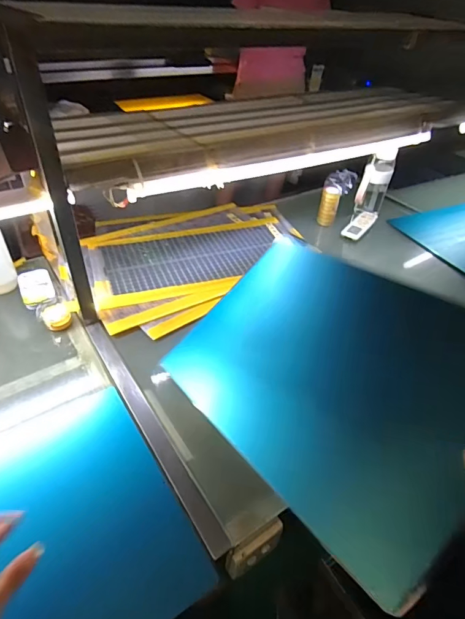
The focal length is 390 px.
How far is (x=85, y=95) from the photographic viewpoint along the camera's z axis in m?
1.712

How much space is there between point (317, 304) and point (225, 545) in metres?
0.531

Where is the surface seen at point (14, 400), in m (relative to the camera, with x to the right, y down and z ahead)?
(-0.368, 0.154, 0.650)

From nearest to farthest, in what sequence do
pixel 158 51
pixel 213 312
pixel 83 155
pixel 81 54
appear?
pixel 83 155 → pixel 213 312 → pixel 81 54 → pixel 158 51

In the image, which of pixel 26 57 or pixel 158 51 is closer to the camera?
pixel 26 57

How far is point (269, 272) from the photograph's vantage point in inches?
31.36

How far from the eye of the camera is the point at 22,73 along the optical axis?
49.6 cm

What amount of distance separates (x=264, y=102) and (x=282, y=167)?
1.018ft

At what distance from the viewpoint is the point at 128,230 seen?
1070 mm

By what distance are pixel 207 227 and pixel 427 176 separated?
91.7 centimetres

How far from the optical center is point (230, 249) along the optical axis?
1.027 metres

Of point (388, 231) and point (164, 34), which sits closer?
point (388, 231)

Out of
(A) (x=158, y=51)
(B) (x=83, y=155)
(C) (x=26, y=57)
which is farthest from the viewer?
(A) (x=158, y=51)

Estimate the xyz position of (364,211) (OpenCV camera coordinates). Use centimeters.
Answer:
(41.3, -30.9, 120.8)

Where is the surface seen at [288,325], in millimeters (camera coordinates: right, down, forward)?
(127, 37, 883)

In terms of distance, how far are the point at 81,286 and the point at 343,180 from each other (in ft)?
2.565

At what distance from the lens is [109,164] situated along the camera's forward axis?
626 millimetres

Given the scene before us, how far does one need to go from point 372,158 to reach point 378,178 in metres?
0.065

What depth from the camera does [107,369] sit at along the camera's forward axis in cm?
71.5

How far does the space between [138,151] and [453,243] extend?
0.952 meters

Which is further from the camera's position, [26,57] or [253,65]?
[253,65]

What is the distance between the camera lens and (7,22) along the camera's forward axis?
0.469 meters

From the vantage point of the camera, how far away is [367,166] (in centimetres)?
111.3
